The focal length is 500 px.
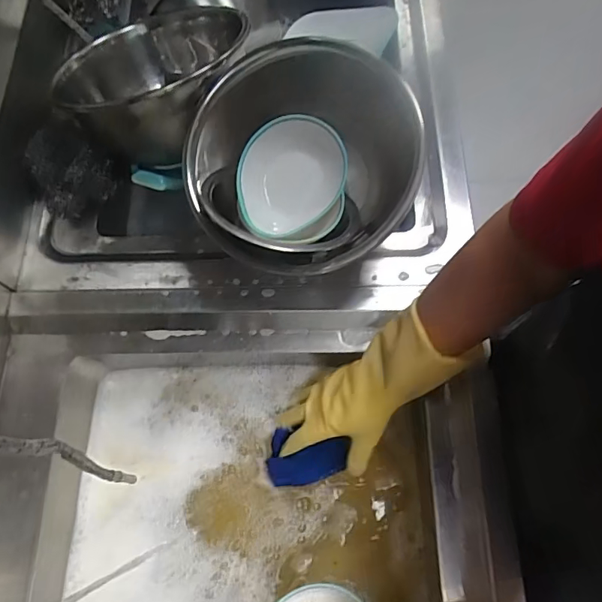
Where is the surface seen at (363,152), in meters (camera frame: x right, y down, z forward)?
(0.085, -0.201, 0.678)

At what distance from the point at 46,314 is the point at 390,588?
1.705ft

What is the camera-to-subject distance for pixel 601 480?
23.86 inches

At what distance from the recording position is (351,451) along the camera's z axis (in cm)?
60.4

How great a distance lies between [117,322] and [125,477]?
17.8 cm

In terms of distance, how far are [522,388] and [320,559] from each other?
1.078 ft

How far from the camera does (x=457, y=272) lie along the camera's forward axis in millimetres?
453

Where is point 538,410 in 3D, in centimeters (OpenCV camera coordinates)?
(30.1, 14.0, 63.5)

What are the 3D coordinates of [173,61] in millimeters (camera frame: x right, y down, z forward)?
(-165, -310, 646)

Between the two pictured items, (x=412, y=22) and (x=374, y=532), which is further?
(x=412, y=22)

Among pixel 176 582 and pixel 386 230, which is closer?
pixel 386 230

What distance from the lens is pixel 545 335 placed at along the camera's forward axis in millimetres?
629

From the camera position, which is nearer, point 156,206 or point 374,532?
point 374,532

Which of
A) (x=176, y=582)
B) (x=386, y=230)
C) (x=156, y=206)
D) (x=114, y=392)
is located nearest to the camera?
(x=386, y=230)

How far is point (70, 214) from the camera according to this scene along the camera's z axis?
0.627m

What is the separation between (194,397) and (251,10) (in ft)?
2.181

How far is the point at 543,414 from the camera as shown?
634 mm

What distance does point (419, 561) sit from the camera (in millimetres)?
599

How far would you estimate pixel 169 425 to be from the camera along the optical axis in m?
0.646

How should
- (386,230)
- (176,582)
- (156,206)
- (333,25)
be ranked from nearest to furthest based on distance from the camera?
(386,230) < (176,582) < (156,206) < (333,25)

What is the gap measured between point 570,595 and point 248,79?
693 millimetres

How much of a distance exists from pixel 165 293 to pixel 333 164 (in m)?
0.250

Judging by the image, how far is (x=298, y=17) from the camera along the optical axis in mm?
916
